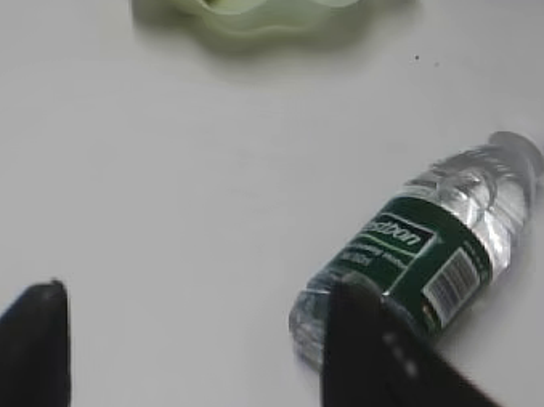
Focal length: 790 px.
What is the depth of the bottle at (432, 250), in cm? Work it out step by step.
Physical size ≈ 5.3 cm
Endpoints: (387, 205), (474, 292)
Size in pixels = sqrt((474 - 387)^2 + (292 - 205)^2) = 123 px
Depth = focal length * physical size / size in pixels = 790 * 5.3 / 123 = 34.0 cm
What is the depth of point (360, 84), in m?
0.49
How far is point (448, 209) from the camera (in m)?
0.36
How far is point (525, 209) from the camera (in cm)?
38.0
